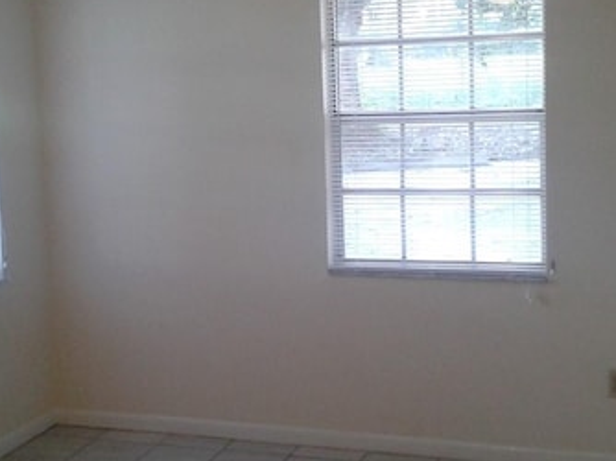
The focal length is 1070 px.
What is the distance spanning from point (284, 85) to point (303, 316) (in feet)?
3.30

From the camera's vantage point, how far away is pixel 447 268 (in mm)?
4457

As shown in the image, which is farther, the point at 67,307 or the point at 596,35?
the point at 67,307

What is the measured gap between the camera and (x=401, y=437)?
4.62 meters

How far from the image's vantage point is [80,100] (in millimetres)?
4838

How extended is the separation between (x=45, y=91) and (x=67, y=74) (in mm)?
143

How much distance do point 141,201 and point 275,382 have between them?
3.34 feet

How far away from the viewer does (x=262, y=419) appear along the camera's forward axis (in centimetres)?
481

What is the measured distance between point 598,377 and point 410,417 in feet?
2.62

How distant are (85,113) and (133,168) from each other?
1.13 ft

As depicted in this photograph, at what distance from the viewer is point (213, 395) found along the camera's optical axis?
4.86 metres

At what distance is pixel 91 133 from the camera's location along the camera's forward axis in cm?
485

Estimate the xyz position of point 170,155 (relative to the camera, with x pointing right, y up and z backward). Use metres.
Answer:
(-0.62, 0.34, -4.75)

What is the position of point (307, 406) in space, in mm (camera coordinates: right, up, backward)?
(-6, -774, -4732)

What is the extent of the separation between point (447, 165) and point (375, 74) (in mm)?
483

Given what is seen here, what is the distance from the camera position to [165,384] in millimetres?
4930

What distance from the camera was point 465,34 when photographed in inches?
170

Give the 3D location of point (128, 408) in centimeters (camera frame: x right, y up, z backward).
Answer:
(-84, -83, -501)

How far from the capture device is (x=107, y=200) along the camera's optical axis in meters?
4.88
